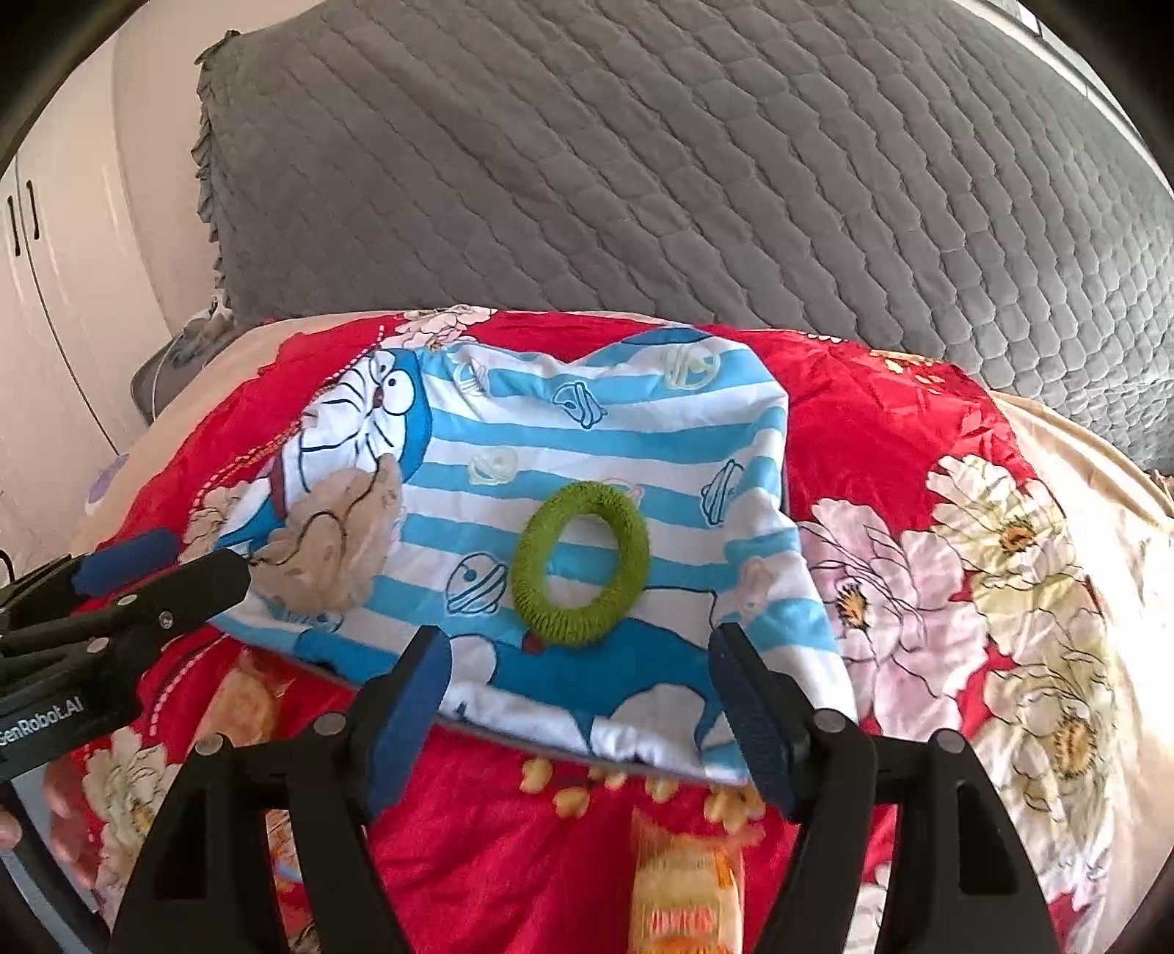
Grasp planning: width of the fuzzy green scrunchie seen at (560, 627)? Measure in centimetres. About 6.4cm.
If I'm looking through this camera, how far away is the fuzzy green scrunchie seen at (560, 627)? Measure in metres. About 0.190m.
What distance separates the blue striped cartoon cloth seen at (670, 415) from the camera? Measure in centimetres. About 26.1cm.
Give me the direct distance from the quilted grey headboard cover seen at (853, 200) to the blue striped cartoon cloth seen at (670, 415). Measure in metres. About 0.363m.
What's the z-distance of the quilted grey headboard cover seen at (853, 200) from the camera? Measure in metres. About 0.324m.
